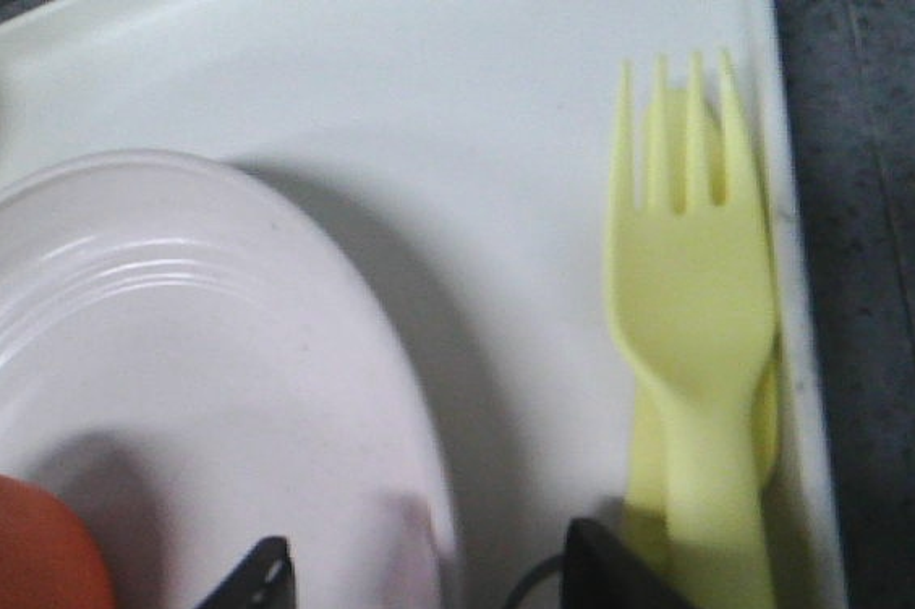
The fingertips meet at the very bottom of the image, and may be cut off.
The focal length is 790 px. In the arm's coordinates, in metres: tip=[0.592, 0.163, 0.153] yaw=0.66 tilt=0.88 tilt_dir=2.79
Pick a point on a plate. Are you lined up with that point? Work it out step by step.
Plate: pixel (144, 340)
Where the gripper would land if it went straight down: (478, 591)
Error right in the image ≈ -0.089 m
Error up in the image ≈ 0.065 m
Image right, in the arm's axes = (cos(yaw), sin(yaw)) = (cos(0.66), sin(0.66)) = (0.790, 0.613)
Image up, in the arm's axes = (-sin(yaw), cos(yaw)) = (-0.613, 0.790)
Move = error right * image right + error up * image up = -0.089 * (0.790, 0.613) + 0.065 * (-0.613, 0.790) = (-0.110, -0.003) m
New position = tip + move = (0.592, 0.163) + (-0.110, -0.003) = (0.482, 0.160) m
Distance to move = sqrt((-0.110)^2 + (-0.003)^2) = 0.110 m
Lined up (within 0.02 m)? 0.110 >= 0.02, so no
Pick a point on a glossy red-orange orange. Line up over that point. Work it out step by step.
Glossy red-orange orange: pixel (12, 603)
Where the gripper would land if it went straight down: (478, 591)
Error right in the image ≈ -0.084 m
Error up in the image ≈ 0.003 m
Image right, in the arm's axes = (cos(yaw), sin(yaw)) = (cos(0.66), sin(0.66)) = (0.790, 0.613)
Image up, in the arm's axes = (-sin(yaw), cos(yaw)) = (-0.613, 0.790)
Move = error right * image right + error up * image up = -0.084 * (0.790, 0.613) + 0.003 * (-0.613, 0.790) = (-0.068, -0.049) m
New position = tip + move = (0.592, 0.163) + (-0.068, -0.049) = (0.524, 0.114) m
Distance to move = sqrt((-0.068)^2 + (-0.049)^2) = 0.084 m
Already lined up (within 0.02 m)? 0.084 >= 0.02, so no
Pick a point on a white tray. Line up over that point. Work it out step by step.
White tray: pixel (436, 130)
Where the gripper would land if it went straight down: (478, 591)
Error right in the image ≈ -0.008 m
Error up in the image ≈ 0.095 m
Image right, in the arm's axes = (cos(yaw), sin(yaw)) = (cos(0.66), sin(0.66)) = (0.790, 0.613)
Image up, in the arm's axes = (-sin(yaw), cos(yaw)) = (-0.613, 0.790)
Move = error right * image right + error up * image up = -0.008 * (0.790, 0.613) + 0.095 * (-0.613, 0.790) = (-0.065, 0.070) m
New position = tip + move = (0.592, 0.163) + (-0.065, 0.070) = (0.527, 0.233) m
Distance to move = sqrt((-0.065)^2 + 0.070^2) = 0.096 m
Already lined up (within 0.02 m)? 0.096 >= 0.02, so no
